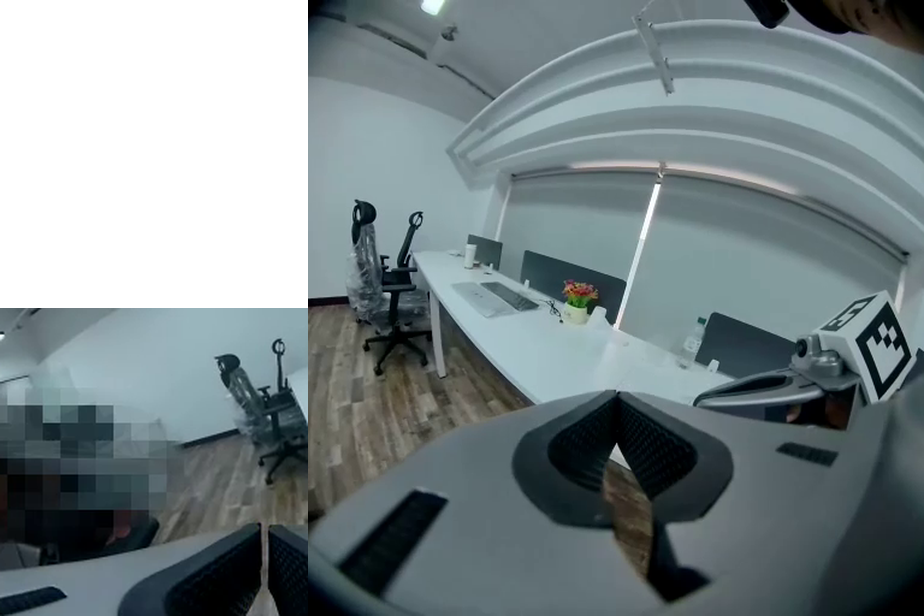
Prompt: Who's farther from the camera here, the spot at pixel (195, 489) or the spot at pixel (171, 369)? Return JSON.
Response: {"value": "spot at pixel (171, 369)"}

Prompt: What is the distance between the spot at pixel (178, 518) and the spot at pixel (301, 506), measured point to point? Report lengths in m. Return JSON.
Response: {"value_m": 1.07}

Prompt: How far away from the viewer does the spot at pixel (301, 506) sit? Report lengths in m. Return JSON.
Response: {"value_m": 1.30}

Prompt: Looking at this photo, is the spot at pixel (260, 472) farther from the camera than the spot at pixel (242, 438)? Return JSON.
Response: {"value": false}

